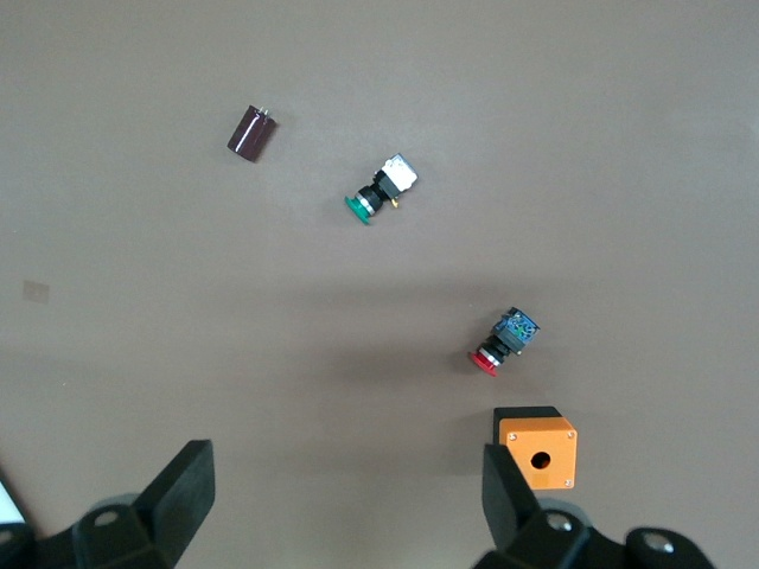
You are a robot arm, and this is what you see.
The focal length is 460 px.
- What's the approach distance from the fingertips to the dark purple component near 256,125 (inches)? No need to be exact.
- roughly 13in
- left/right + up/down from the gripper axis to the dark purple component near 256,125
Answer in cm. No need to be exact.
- 12cm left, 19cm up
